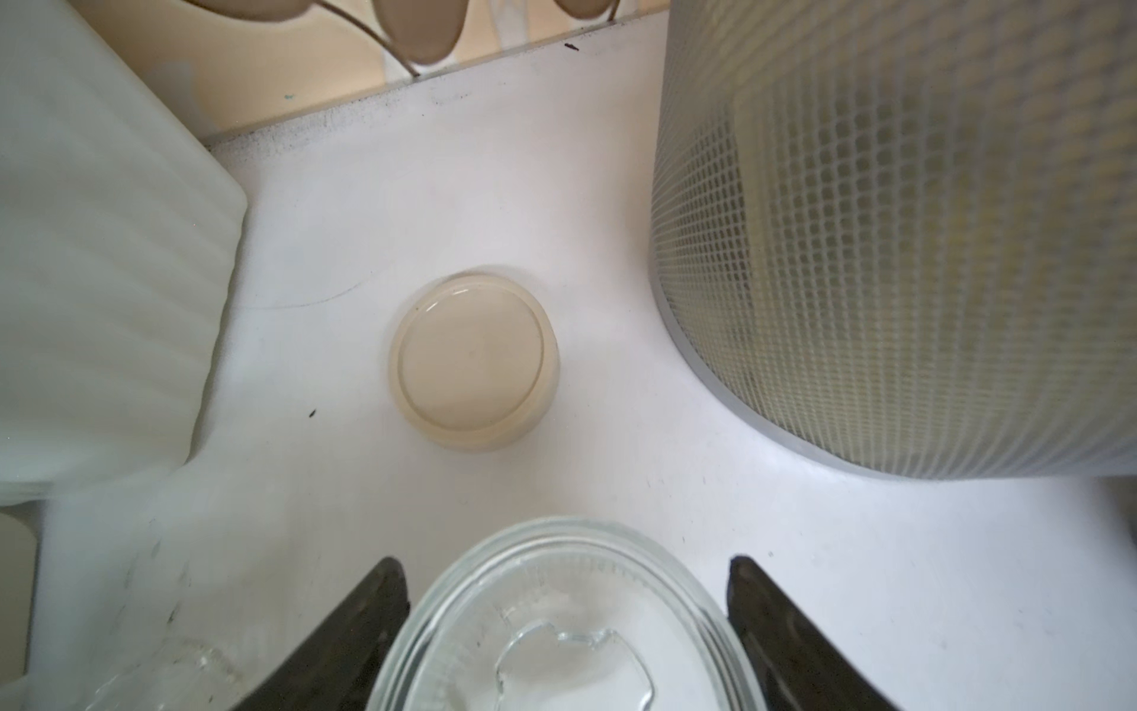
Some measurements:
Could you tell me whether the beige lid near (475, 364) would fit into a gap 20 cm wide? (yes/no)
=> yes
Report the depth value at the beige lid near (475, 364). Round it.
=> 20 cm
